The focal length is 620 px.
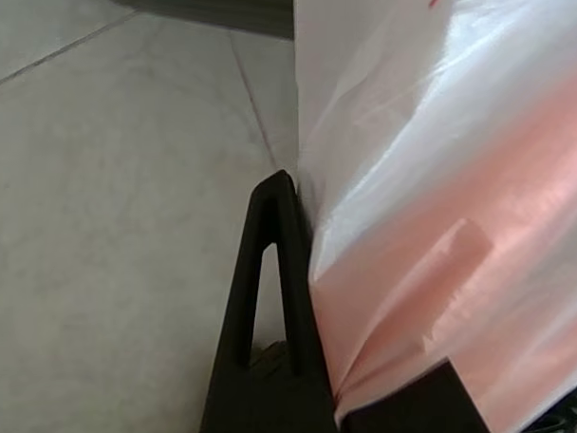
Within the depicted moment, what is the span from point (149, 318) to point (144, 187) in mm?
106

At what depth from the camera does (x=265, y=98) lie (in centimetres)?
46.7

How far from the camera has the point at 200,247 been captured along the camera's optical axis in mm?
475

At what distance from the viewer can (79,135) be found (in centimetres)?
38.6

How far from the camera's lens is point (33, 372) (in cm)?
42.0

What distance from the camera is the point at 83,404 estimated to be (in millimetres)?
452

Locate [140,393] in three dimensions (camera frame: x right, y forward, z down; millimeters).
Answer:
(-118, 481, 140)

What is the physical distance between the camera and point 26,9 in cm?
34.7

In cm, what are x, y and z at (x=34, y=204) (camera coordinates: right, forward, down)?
(-16.2, 38.1, -0.8)

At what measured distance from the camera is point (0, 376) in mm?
406

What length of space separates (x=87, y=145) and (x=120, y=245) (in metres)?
0.08

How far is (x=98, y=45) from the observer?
377 millimetres

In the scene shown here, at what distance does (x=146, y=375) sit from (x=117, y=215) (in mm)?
139

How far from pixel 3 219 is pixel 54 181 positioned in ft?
0.13

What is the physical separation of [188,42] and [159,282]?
0.18 m

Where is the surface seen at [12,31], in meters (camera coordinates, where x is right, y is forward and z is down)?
(-0.160, 0.346, -0.107)

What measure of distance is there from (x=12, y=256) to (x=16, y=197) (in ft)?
0.13

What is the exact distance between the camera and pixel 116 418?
0.47 metres
